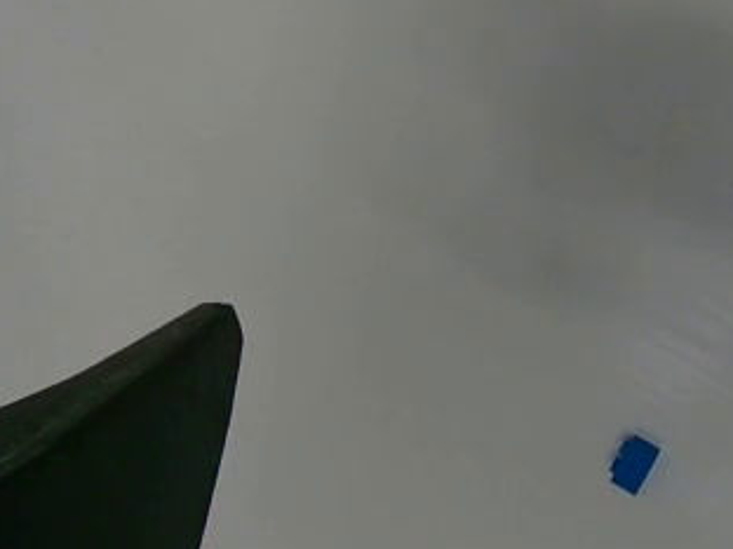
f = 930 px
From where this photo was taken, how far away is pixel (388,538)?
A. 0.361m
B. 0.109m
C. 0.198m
A.
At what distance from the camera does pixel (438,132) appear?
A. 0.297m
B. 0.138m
A.
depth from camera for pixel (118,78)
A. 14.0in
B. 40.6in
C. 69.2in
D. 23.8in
A.
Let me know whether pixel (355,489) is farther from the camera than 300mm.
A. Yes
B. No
A.
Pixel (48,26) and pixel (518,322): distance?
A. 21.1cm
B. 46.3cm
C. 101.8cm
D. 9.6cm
A.
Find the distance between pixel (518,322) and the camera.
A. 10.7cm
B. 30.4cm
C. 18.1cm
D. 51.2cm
B.
